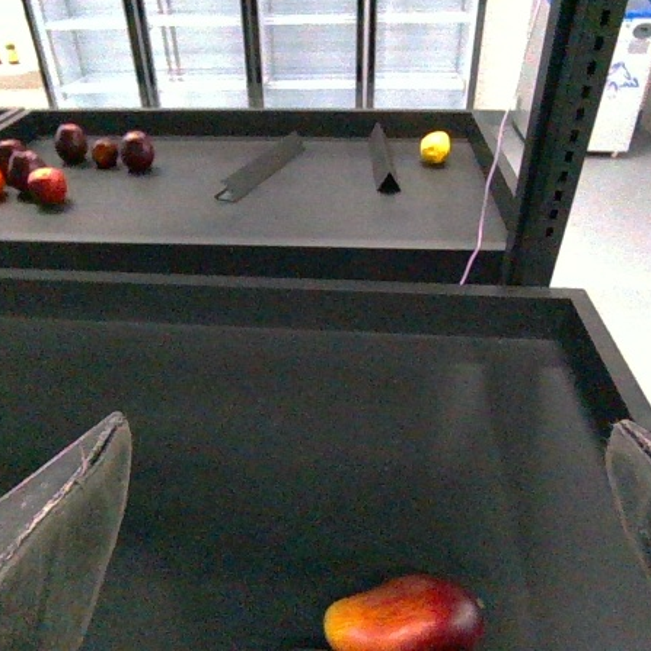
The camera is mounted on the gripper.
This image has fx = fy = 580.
[INFO] the mango at (407, 615) offset from the jaw tips along pointing direction: 7.3 inches
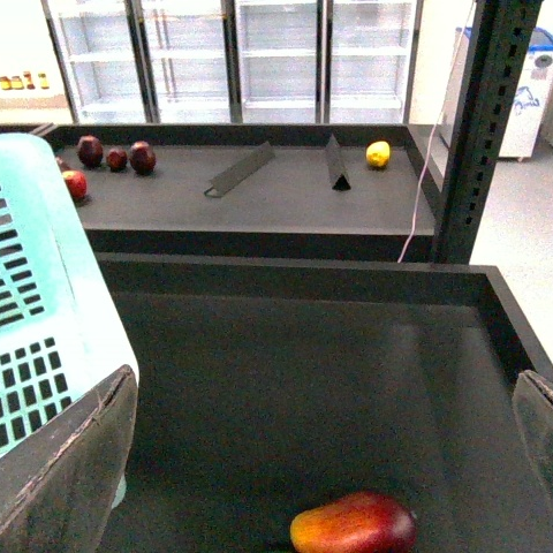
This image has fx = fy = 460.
[INFO] the mango at (354, 524) offset from the jaw tips along pointing direction: 7.3 inches
